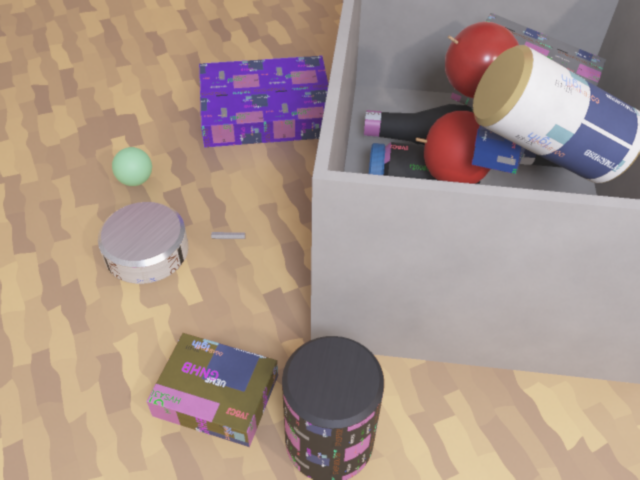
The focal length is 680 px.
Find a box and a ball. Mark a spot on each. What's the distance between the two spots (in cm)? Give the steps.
Box: pixel (214, 389), depth ≈ 56.9 cm
Ball: pixel (132, 166), depth ≈ 72.8 cm
Difference across the image ≈ 23.2 cm
Depth difference = 72.8 − 56.9 = 15.9 cm
Distance = √(difference across the image² + depth difference²) = √(23.2² + 15.9²) = 28.1 cm
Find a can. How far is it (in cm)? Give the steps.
Pixel: (143, 242)
Opposite edges: (101, 253), (185, 232)
Span in pixels = √((185 − 101)² + (253 − 232)²) = 87 px
Actual span ≈ 8.1 cm
Depth = focal length × actual span / span in pixels = 680 × 8.1 / 87 = 63.3 cm
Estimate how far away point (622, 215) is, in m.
0.454
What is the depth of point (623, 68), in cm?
71.3
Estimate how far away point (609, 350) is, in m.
0.577
